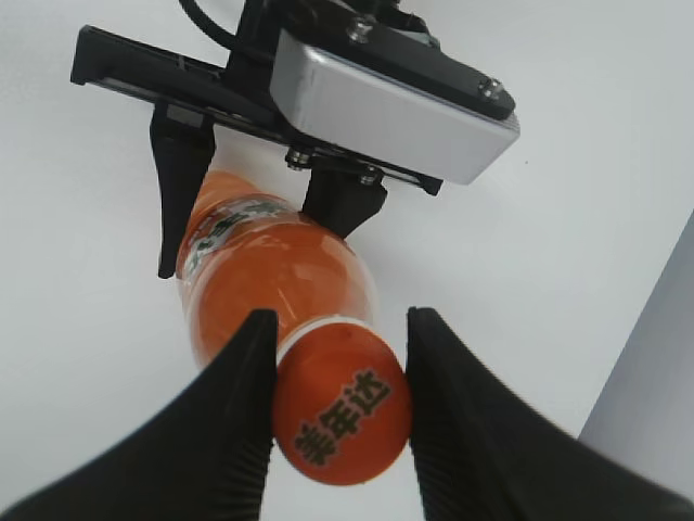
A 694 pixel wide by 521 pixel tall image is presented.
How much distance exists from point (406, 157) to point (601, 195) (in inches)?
12.32

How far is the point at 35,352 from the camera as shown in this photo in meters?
0.30

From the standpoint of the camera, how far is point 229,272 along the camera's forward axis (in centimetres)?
15.4

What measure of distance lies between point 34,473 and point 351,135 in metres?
0.30

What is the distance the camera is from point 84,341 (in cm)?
31.1

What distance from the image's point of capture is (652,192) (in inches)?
16.80

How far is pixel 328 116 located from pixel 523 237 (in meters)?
0.29

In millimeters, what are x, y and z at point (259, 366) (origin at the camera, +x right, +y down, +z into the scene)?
(-16, 22, 94)

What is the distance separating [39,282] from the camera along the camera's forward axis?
0.982ft

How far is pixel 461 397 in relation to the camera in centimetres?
8.2

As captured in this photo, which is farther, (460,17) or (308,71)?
(460,17)

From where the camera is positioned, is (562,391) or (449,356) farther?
(562,391)

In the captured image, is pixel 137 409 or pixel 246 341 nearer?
pixel 246 341

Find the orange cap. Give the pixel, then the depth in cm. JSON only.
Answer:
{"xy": [342, 407], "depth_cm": 10.2}

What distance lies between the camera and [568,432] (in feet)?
1.44

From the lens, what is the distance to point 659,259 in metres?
0.44

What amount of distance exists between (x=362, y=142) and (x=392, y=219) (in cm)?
21.4

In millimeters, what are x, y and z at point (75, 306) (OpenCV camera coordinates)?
(-157, 38, 307)
